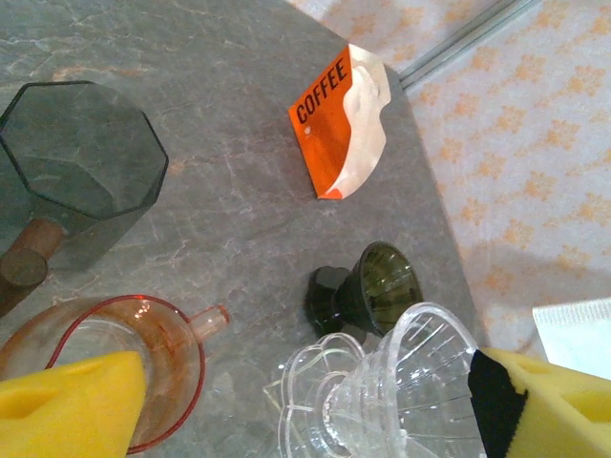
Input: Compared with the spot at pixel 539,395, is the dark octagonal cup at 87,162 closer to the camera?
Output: no
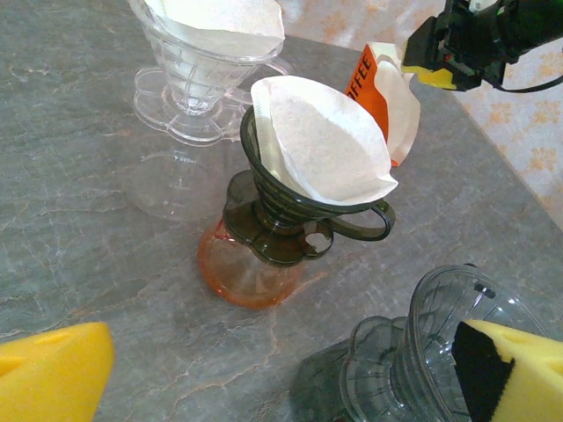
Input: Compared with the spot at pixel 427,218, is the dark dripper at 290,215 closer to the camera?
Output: yes
